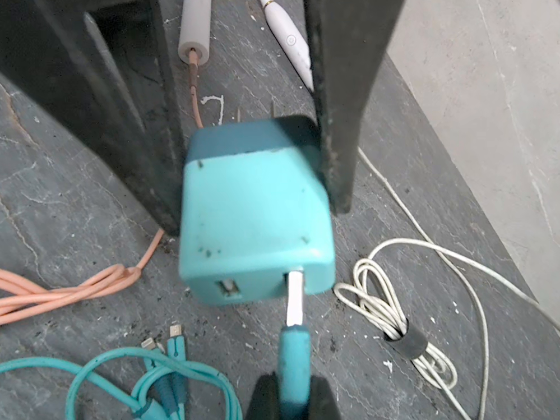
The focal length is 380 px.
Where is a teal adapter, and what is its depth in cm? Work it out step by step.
Pixel: (257, 232)
Opposite edges: (240, 123), (261, 299)
Span in pixels = sqrt((261 - 240)**2 + (299 - 123)**2) = 177 px
True span ~ 4.8 cm
Depth = focal length * true span / span in pixels = 380 * 4.8 / 177 = 10.3 cm
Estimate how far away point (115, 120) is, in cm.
7.9
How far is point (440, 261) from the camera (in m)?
0.438
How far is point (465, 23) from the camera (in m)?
0.546
